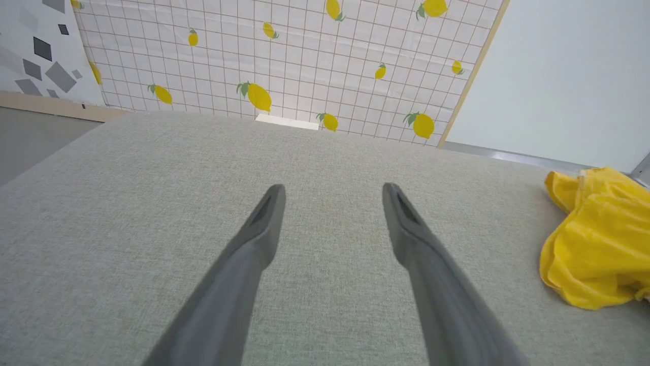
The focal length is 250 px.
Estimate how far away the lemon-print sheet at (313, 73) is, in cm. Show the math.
True size ~ 123.7 cm
Edge pixels: (95, 73), (471, 73)
Size in pixels = 471 - 95 = 376 px
Distance from the camera = focal length * true size / size in pixels = 250 * 123.7 / 376 = 82.2 cm
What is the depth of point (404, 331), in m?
0.155
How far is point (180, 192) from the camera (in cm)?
22.4
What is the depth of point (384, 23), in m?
0.699
